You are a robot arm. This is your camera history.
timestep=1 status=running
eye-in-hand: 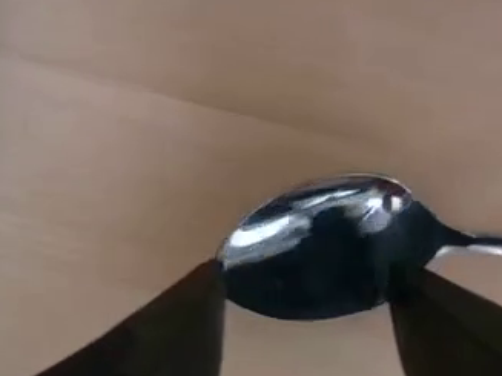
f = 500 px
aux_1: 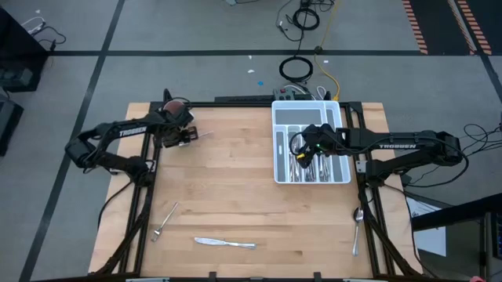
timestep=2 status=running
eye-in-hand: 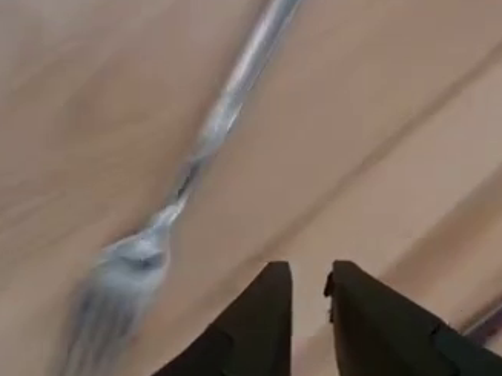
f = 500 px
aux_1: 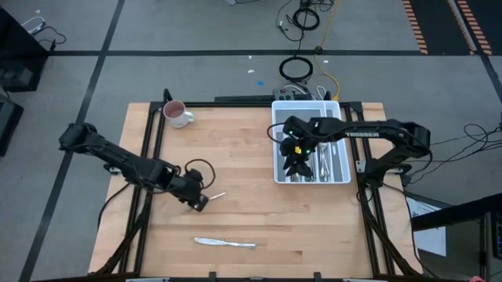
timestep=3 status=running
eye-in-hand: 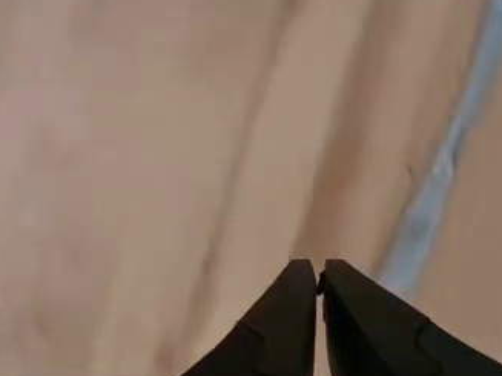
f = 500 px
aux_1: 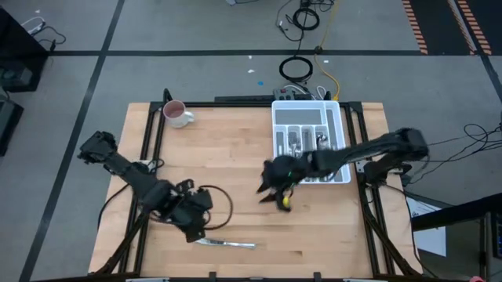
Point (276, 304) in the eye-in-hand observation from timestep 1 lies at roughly 0.11 m from the camera.
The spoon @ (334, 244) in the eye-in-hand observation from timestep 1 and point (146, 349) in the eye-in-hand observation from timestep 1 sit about 0.06 m from each other.
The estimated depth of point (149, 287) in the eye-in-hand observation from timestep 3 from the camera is 0.29 m.
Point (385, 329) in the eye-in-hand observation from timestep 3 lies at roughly 0.07 m from the camera.
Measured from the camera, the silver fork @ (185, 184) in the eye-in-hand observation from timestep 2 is 0.17 m away.
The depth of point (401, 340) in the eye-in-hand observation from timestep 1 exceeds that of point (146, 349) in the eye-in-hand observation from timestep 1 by 0.03 m.
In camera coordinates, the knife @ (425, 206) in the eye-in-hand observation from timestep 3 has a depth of 0.29 m.
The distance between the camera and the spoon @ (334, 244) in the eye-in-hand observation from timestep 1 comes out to 0.11 m.
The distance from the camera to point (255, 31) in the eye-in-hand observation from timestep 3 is 0.29 m.
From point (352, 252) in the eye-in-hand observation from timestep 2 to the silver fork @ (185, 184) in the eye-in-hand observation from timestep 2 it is 0.08 m.
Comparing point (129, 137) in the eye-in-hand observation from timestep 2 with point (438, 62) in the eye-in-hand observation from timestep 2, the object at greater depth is point (438, 62) in the eye-in-hand observation from timestep 2.
